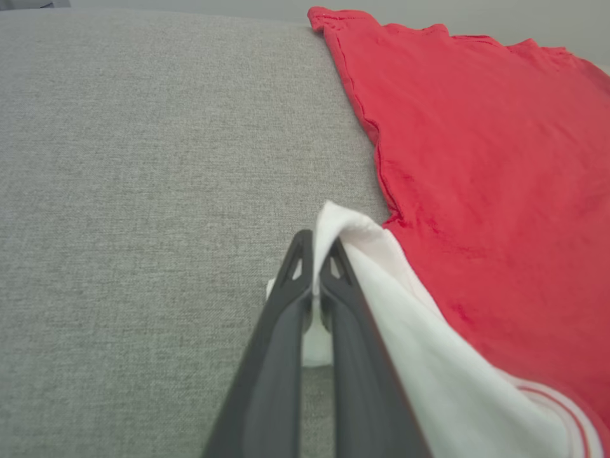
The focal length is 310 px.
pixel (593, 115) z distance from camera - 26 centimeters.
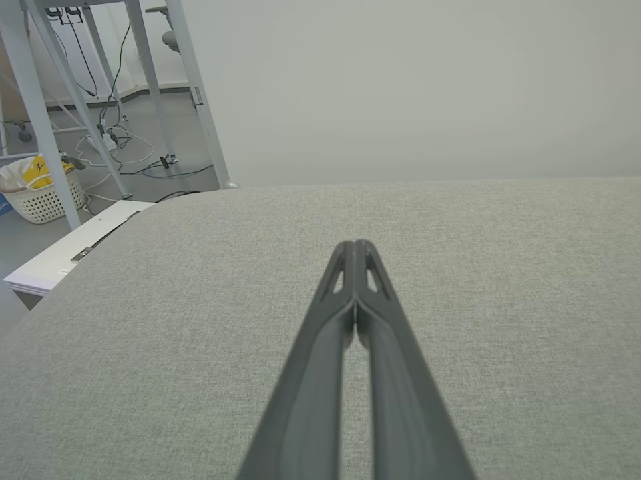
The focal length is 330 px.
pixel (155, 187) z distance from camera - 143 centimeters.
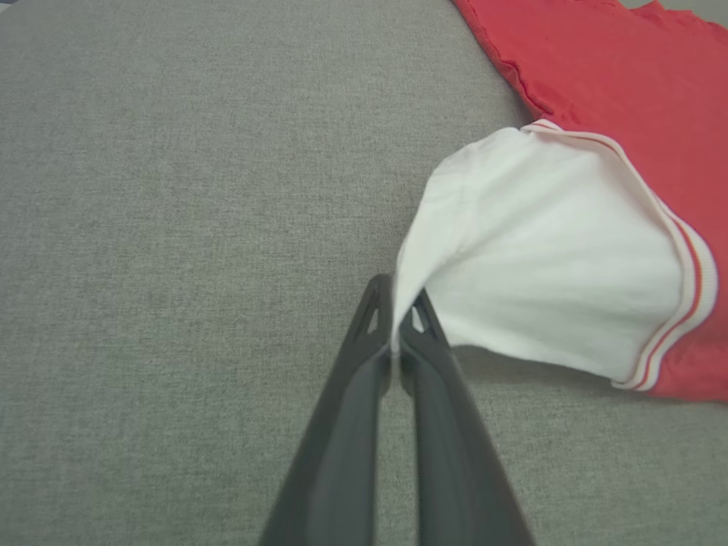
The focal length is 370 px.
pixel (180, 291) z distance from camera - 17 centimeters.
